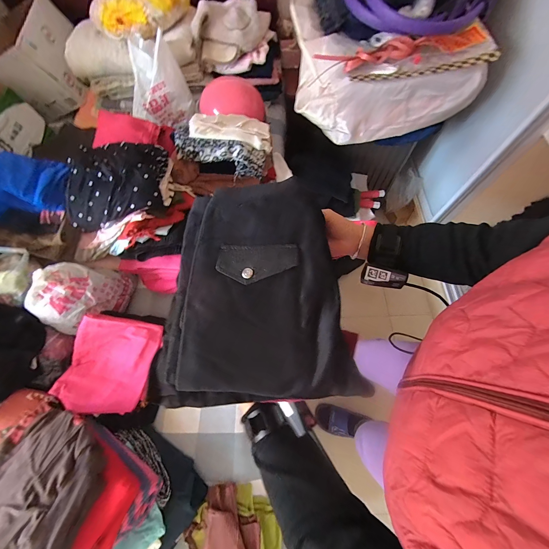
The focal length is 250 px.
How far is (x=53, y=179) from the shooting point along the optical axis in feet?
2.27

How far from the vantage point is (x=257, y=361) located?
0.30m

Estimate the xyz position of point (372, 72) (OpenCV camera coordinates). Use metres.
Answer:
(0.294, -0.606, 0.735)

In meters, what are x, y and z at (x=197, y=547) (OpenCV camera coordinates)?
(-0.171, 0.609, 0.548)

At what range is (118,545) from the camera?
498 mm

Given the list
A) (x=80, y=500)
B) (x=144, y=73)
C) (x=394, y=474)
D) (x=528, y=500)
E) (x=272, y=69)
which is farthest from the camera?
(x=272, y=69)

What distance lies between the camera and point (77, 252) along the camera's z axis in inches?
29.10

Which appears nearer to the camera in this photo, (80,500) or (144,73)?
(80,500)

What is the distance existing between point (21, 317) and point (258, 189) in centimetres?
73.8

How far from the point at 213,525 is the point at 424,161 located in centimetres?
163.2

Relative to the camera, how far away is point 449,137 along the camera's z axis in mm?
1172

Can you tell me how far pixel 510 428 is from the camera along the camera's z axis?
154 mm

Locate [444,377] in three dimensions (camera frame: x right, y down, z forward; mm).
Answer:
(153, 92, 222)

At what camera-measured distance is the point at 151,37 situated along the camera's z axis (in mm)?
923

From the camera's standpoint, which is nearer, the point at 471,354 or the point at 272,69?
the point at 471,354

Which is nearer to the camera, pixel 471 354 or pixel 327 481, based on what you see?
pixel 471 354

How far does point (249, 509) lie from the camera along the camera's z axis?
1.841 ft

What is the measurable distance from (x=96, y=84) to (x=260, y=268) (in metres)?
1.29

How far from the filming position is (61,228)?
674 millimetres

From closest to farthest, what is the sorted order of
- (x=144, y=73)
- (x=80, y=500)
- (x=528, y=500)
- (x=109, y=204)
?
(x=528, y=500) < (x=80, y=500) < (x=109, y=204) < (x=144, y=73)

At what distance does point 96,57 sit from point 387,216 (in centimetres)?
148.2

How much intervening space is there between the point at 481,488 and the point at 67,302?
82.1 cm

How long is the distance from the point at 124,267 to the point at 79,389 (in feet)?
1.13
